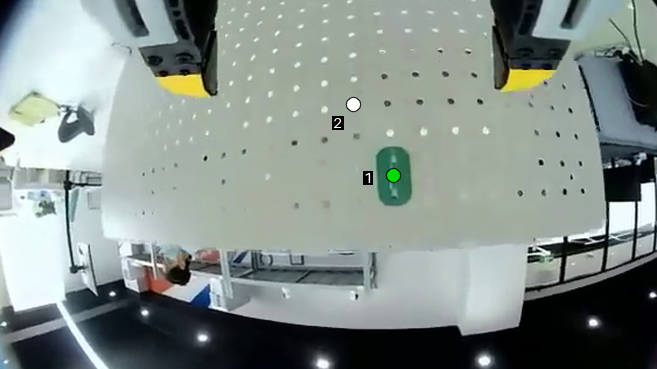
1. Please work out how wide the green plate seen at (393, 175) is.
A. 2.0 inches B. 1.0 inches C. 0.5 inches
B
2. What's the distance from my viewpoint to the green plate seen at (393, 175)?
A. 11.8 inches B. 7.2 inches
B
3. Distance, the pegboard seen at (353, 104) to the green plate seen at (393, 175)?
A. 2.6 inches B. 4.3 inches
A
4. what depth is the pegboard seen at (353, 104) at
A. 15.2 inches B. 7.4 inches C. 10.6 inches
B
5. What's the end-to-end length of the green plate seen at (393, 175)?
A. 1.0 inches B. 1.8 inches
B
